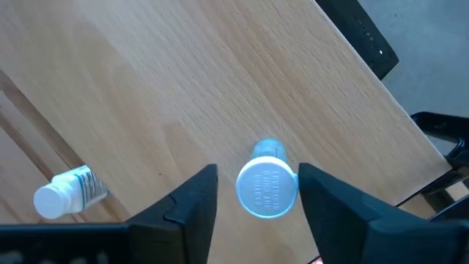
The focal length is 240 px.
What is the direct line distance between the white-capped bottle at pixel (75,190) and the white cap at pixel (267,179)? Reply in plain English.
=> That's roughly 11.3 inches.
Compute the depth of the white cap at pixel (267,179) in camera coordinates. Reply in plain English.
=> Estimated at 3.9 inches.
Does the width of the white cap at pixel (267,179) exceed 0.6 inches? Reply YES or NO.
=> YES.
